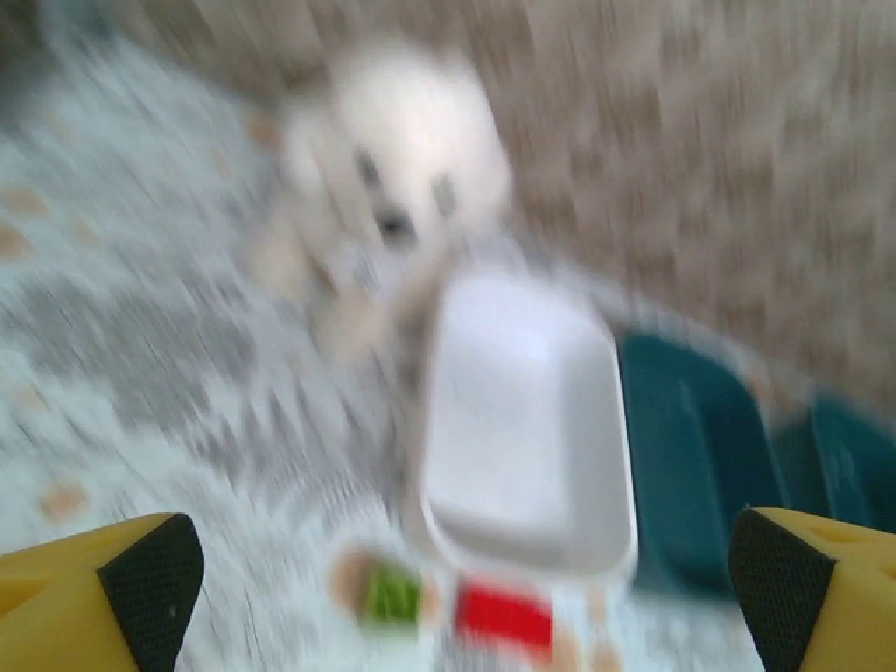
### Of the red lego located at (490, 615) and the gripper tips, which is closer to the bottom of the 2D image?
the red lego located at (490, 615)

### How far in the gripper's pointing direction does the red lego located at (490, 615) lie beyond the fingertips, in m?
0.166 m

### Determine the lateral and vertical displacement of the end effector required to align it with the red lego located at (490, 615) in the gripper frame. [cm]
2.2 cm right and 24.1 cm down

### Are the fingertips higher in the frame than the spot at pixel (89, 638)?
yes

